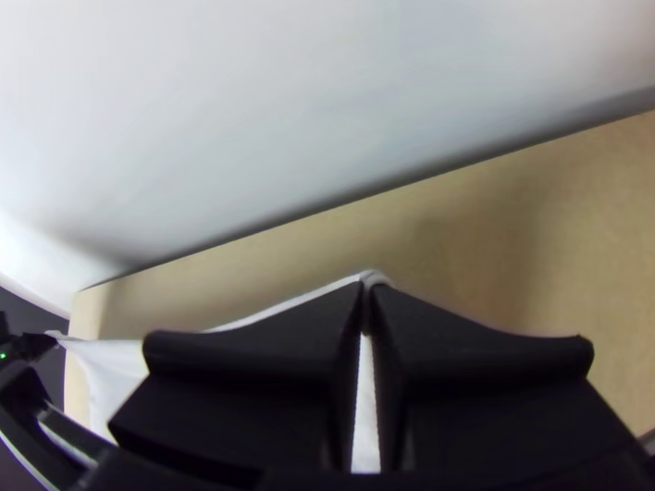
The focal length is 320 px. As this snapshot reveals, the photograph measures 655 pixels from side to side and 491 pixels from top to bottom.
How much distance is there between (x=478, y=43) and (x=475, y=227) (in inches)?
5.02

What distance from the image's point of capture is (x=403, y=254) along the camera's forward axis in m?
0.221

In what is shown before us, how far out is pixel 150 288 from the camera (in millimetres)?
394

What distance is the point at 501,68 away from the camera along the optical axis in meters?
0.176

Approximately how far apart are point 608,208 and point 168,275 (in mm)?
455

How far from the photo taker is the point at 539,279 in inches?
6.43

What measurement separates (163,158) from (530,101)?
1.056 ft

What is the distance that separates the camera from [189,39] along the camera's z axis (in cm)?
15.8

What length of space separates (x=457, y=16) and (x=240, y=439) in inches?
8.56

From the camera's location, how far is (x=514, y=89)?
190 millimetres

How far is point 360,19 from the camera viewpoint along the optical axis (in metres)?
0.154

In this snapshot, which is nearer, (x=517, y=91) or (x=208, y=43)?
(x=208, y=43)

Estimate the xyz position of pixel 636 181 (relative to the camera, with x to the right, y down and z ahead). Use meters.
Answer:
(0.210, -0.036, 0.137)

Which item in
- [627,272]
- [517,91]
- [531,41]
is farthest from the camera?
[517,91]

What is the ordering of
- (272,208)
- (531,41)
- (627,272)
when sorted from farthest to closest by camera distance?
(272,208) → (531,41) → (627,272)

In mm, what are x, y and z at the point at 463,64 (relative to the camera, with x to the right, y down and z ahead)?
(91, -123, 177)

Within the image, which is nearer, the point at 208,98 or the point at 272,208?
the point at 208,98

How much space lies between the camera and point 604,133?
0.160 meters

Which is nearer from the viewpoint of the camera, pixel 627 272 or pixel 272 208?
pixel 627 272

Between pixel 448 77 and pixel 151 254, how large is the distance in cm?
43.5

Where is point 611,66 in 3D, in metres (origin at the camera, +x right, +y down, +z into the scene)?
(0.233, -0.143, 0.149)

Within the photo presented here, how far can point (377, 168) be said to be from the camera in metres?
0.276

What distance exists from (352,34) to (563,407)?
20.4 cm
